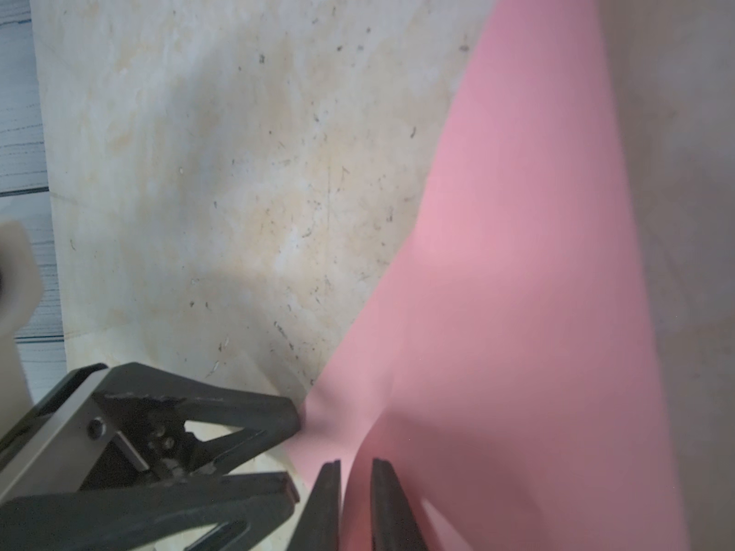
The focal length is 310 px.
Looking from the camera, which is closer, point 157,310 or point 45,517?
point 45,517

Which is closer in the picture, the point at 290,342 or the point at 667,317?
the point at 667,317

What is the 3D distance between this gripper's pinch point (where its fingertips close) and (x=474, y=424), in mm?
37

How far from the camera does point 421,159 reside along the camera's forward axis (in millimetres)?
94

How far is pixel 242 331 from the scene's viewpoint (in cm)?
15.8

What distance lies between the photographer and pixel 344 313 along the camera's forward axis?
115 mm

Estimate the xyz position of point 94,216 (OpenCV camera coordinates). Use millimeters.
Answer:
(-280, -56, 309)

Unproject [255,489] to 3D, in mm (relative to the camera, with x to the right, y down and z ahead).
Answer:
(-35, 63, 93)

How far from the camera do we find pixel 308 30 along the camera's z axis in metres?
0.120

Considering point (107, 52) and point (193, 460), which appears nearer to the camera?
point (193, 460)

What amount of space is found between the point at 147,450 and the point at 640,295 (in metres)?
0.175

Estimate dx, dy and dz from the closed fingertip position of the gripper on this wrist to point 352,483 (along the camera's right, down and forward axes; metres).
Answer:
(-0.003, 0.007, 0.004)

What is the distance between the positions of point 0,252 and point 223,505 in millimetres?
91

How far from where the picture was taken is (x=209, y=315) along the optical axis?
7.02 inches

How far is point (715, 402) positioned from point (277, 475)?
0.364 ft

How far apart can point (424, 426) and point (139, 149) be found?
26.4 cm

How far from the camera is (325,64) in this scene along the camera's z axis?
115 mm

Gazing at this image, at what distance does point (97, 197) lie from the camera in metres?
0.297

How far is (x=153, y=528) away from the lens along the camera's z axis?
8.0 centimetres

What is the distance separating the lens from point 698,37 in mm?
61

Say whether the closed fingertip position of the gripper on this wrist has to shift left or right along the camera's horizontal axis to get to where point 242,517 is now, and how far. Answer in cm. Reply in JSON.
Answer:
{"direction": "left", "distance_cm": 3.7}

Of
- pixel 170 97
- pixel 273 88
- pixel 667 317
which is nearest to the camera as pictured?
pixel 667 317

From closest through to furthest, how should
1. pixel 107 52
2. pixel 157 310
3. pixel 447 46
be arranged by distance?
pixel 447 46
pixel 157 310
pixel 107 52

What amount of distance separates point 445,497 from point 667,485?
0.167 ft

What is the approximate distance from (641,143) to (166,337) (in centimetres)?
26.4

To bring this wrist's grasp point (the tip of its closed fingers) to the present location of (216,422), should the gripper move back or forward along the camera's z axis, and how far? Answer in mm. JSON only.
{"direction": "forward", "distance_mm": 30}

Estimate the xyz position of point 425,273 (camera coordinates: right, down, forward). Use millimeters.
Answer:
(17, 0, 93)
